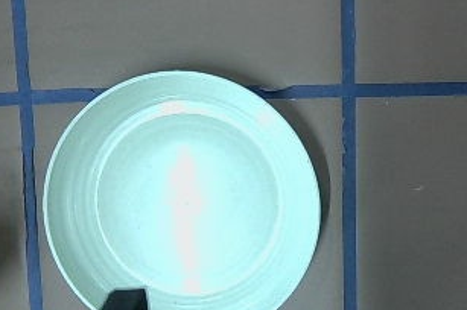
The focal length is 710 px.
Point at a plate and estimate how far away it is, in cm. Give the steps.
Pixel: (181, 186)
Edges: (58, 145), (306, 265)
Apparent size = √((306 - 58)² + (265 - 145)²) = 276 px
Real size ≈ 19.7 cm
Distance from the camera = focal length · real size / apparent size = 710 · 19.7 / 276 = 50.7 cm
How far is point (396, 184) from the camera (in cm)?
52.3
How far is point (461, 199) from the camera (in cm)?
52.2
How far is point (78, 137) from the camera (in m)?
0.508
